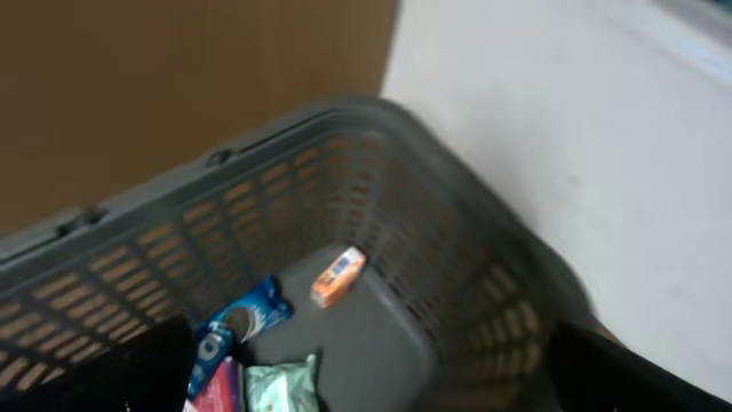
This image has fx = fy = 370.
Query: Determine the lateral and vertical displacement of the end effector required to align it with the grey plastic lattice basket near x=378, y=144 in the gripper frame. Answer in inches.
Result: right by 0.4 / down by 1.5
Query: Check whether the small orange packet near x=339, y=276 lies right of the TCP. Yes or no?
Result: no
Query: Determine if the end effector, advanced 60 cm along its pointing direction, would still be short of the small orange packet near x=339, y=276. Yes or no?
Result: no
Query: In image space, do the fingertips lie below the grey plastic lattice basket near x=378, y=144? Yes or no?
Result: yes
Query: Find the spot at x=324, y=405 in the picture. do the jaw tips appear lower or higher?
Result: higher
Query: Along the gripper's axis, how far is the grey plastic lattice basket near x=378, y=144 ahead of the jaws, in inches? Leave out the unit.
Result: 11.8
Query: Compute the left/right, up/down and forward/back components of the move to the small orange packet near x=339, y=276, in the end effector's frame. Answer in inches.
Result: left by 1.5 / down by 8.7 / forward by 12.8
